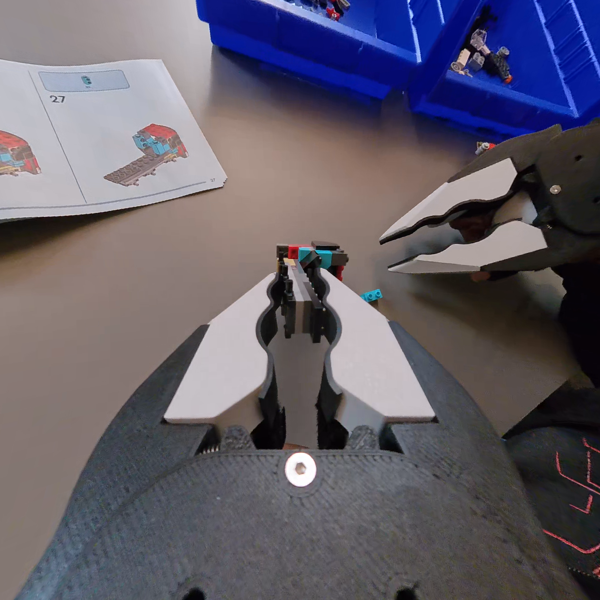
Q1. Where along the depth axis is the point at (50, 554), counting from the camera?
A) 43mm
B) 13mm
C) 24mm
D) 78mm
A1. A) 43mm

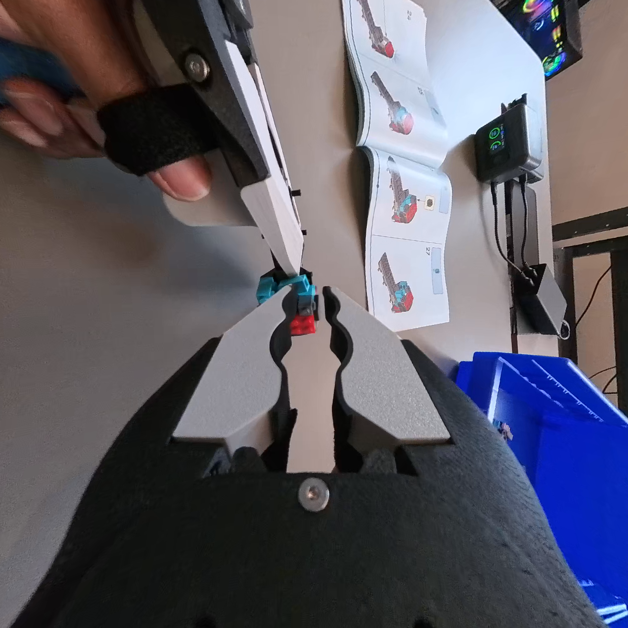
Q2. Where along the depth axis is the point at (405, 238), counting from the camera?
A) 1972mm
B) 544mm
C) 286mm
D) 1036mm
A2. C) 286mm

